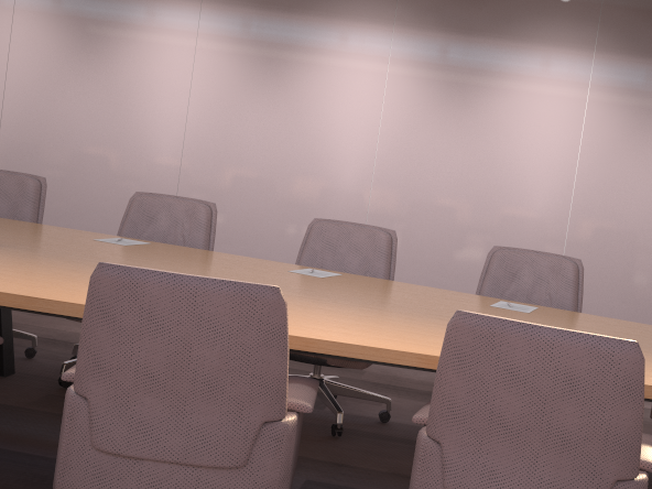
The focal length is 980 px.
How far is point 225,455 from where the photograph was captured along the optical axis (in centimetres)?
245

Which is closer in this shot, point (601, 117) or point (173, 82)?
point (601, 117)

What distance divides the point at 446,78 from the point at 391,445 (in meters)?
3.77

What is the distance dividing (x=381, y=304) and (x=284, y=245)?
4.17 meters

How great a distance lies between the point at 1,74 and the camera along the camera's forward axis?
818cm

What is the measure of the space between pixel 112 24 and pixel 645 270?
4.64 meters

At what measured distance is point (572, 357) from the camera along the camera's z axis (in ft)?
7.46

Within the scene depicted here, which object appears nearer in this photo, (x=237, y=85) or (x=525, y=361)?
(x=525, y=361)

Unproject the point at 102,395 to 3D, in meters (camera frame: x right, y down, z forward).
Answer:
(-0.55, 0.37, 2.47)

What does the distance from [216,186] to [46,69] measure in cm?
170

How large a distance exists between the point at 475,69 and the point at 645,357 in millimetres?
4526

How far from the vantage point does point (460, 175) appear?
24.7 feet

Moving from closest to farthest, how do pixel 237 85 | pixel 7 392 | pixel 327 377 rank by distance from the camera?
pixel 7 392, pixel 327 377, pixel 237 85

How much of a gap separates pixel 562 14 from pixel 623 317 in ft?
7.76

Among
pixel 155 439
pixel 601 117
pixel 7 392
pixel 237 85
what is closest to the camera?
pixel 155 439

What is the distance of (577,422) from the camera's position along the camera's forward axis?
2.31 meters

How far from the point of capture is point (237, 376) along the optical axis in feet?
7.96

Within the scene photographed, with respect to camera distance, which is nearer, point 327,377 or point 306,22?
point 327,377

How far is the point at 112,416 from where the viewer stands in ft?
8.09

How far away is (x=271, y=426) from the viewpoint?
8.21ft

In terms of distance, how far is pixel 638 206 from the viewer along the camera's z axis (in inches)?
287

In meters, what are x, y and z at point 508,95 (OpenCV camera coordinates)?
(1.40, -1.15, 7.42)

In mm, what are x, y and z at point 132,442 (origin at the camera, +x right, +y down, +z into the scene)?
(-472, 485, 2451)
